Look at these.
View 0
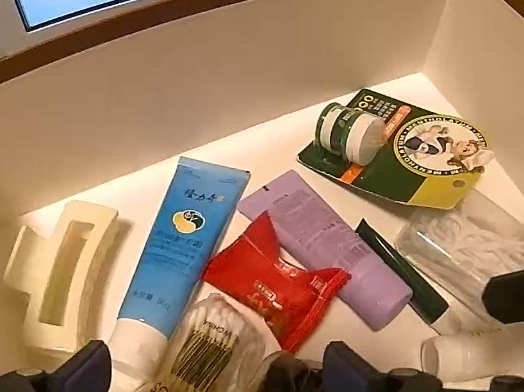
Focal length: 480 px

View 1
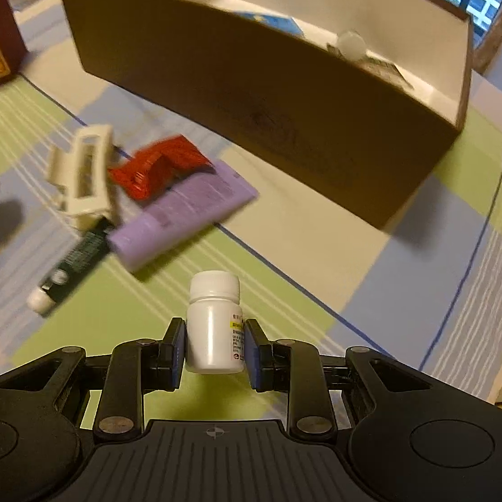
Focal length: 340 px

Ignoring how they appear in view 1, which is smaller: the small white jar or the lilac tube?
The small white jar.
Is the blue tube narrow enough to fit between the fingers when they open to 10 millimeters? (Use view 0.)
No.
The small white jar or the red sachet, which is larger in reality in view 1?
The red sachet.
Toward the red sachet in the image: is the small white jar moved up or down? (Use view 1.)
Up.
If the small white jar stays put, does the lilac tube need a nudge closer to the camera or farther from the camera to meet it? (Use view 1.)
Closer.
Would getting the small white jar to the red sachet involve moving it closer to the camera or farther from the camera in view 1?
Farther.
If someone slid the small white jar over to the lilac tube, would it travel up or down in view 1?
Up.
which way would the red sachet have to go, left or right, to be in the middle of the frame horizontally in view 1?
Right.
